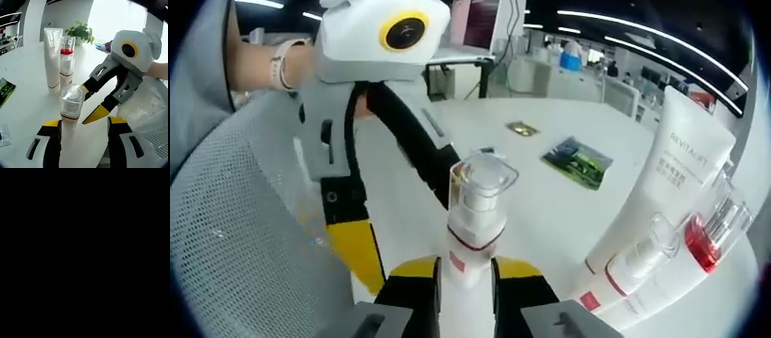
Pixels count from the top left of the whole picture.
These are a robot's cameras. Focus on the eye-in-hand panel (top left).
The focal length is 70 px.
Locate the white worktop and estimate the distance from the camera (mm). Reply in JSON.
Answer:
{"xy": [22, 77], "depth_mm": 243}

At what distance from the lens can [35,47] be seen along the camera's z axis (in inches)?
24.74

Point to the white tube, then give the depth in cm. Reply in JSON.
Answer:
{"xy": [52, 56], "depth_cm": 14.6}

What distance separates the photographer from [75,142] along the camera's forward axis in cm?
12.8

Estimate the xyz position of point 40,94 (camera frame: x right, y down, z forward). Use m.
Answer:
(-0.141, 0.034, 0.207)

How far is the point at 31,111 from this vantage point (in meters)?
0.156

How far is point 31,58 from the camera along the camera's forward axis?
39.8cm

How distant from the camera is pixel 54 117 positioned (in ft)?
0.543

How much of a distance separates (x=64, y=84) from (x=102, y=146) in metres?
0.186

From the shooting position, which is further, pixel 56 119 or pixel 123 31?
pixel 56 119

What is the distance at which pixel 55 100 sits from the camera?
0.675 feet

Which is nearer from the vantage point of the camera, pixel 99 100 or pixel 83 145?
pixel 83 145

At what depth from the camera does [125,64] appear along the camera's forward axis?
0.115 m

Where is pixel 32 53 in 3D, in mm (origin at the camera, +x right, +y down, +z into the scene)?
(-433, -260, 472)

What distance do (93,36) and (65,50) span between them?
953 millimetres

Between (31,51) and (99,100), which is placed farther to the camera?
(31,51)

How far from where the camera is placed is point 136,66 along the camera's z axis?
3.70 inches

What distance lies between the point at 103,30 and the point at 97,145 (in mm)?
2609

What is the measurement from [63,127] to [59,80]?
0.127 m
